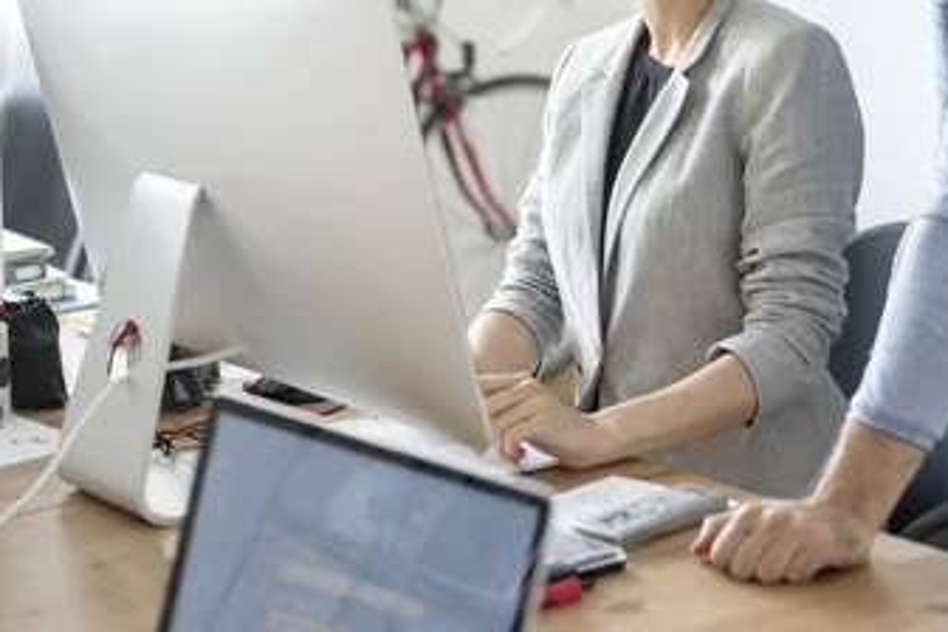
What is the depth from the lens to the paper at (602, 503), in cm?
186.2
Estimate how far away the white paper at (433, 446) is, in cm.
197.0
